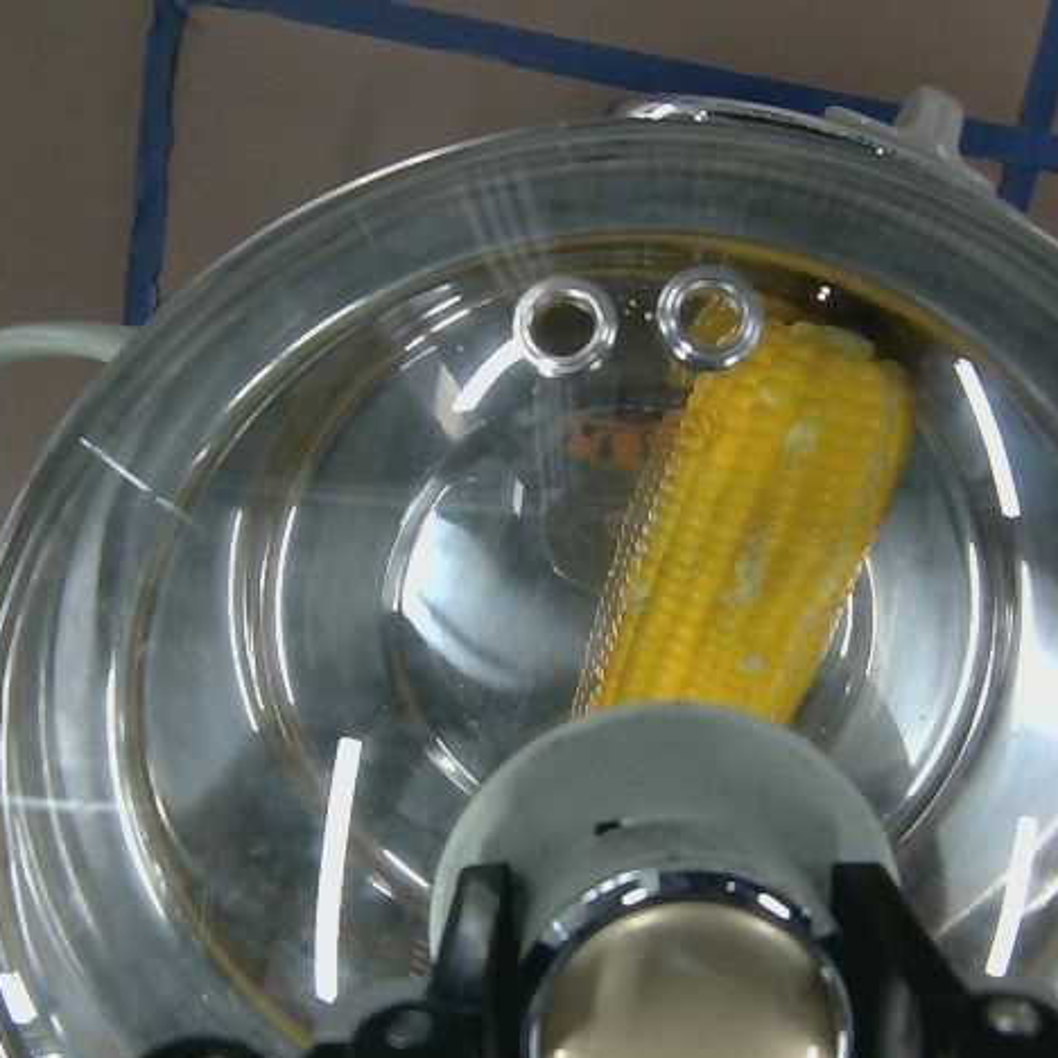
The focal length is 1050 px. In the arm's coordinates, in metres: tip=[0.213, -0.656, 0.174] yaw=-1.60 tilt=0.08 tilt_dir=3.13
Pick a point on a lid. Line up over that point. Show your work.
Lid: pixel (306, 554)
Going straight down, the gripper lands at: (672, 921)
Offset right in the image ≈ -0.079 m
Offset up in the image ≈ 0.039 m
Image right, in the arm's axes = (cos(yaw), sin(yaw)) = (cos(-1.60), sin(-1.60)) = (-0.029, -1.000)
Image up, in the arm's axes = (-sin(yaw), cos(yaw)) = (1.000, -0.029)
Move = offset right · image right + offset up · image up = -0.079 · (-0.029, -1.000) + 0.039 · (1.000, -0.029) = (0.041, 0.078) m
Goal = tip + move = (0.213, -0.656) + (0.041, 0.078) = (0.254, -0.578) m
Length of the move = √(0.041² + 0.078²) = 0.088 m
Lined up before the move (within 0.02 m)? 0.088 ≥ 0.02, so no
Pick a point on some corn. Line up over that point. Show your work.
Corn: pixel (749, 532)
Going straight down, the gripper lands at: (672, 921)
Offset right in the image ≈ 0.022 m
Offset up in the image ≈ 0.047 m
Image right, in the arm's axes = (cos(yaw), sin(yaw)) = (cos(-1.60), sin(-1.60)) = (-0.029, -1.000)
Image up, in the arm's axes = (-sin(yaw), cos(yaw)) = (1.000, -0.029)
Move = offset right · image right + offset up · image up = 0.022 · (-0.029, -1.000) + 0.047 · (1.000, -0.029) = (0.046, -0.023) m
Goal = tip + move = (0.213, -0.656) + (0.046, -0.023) = (0.259, -0.679) m
Length of the move = √(0.046² + (-0.023)²) = 0.051 m
Lined up before the move (within 0.02 m)? 0.051 ≥ 0.02, so no
